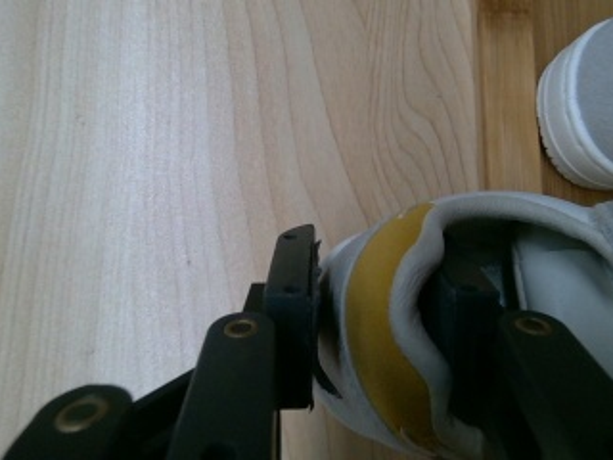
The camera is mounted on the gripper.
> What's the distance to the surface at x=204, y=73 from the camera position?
roughly 159 mm
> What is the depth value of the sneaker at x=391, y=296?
roughly 75 mm
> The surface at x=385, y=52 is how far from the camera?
roughly 163 mm
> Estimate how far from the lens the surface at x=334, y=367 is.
roughly 87 mm
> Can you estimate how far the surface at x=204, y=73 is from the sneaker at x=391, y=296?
roughly 123 mm
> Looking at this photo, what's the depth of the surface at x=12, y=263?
roughly 149 mm
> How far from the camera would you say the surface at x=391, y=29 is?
roughly 164 mm
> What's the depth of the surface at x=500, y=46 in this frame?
roughly 156 mm
